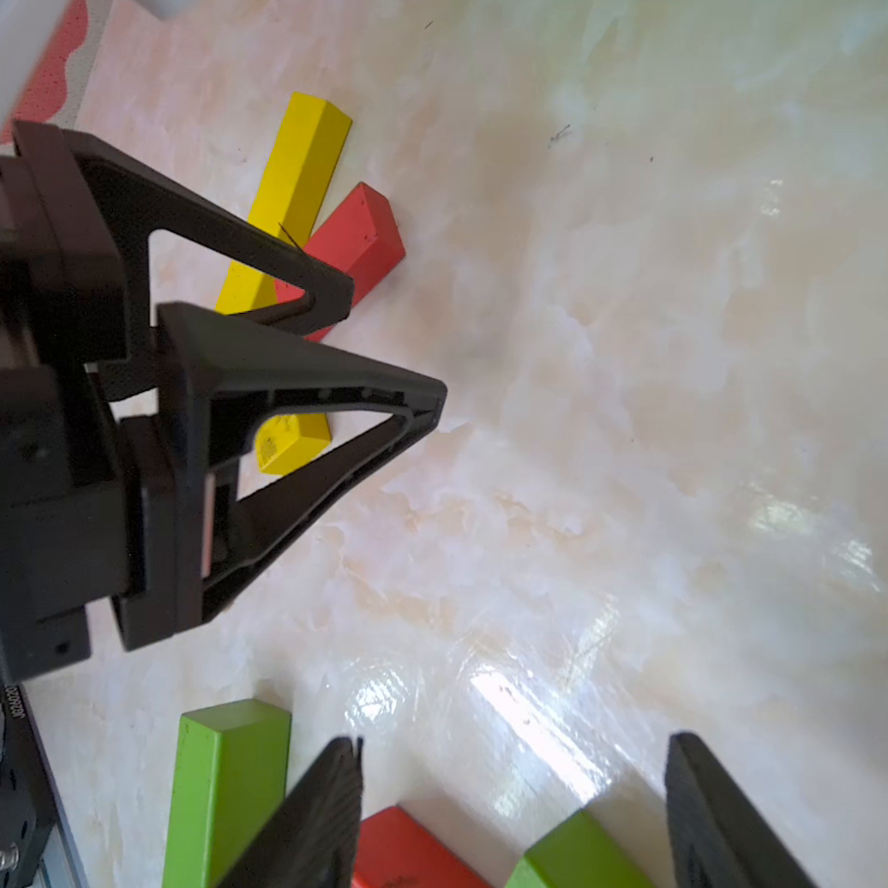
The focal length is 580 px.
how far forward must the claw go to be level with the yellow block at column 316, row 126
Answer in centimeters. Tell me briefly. About 21.8cm.
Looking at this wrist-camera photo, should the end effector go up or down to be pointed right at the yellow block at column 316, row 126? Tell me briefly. Up from the camera's view.
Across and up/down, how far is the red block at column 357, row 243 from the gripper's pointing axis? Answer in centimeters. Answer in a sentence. Shift 5.9cm to the left and 5.3cm up.
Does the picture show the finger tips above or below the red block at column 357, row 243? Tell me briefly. In the picture, the finger tips are below the red block at column 357, row 243.
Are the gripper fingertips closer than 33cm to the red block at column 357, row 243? Yes.
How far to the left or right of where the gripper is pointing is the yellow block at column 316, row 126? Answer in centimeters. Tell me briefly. Just about 8.5cm to the left.
